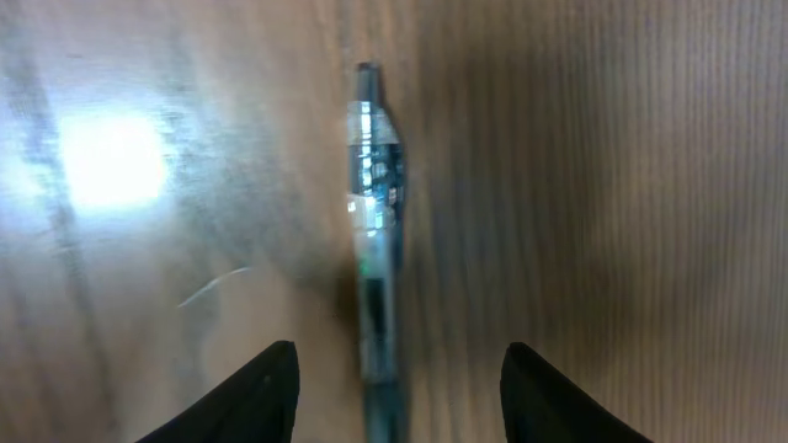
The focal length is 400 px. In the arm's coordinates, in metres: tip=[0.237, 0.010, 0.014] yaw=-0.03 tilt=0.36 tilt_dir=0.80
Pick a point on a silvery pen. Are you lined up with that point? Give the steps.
Silvery pen: at (373, 234)
Going straight down, the gripper lands at: (375, 324)
Offset right in the image ≈ -0.001 m
Offset up in the image ≈ 0.027 m
Image right, in the arm's axes = (cos(yaw), sin(yaw)) = (cos(-0.03), sin(-0.03)) = (1.000, -0.030)
Image up, in the arm's axes = (-sin(yaw), cos(yaw)) = (0.030, 1.000)
Move = offset right * image right + offset up * image up = -0.001 * (1.000, -0.030) + 0.027 * (0.030, 1.000) = (0.000, 0.027) m
Target = tip + move = (0.237, 0.010) + (0.000, 0.027) = (0.237, 0.037) m
Length of the move = sqrt(0.000^2 + 0.027^2) = 0.027 m
Lined up (within 0.02 m)? 0.027 >= 0.02, so no
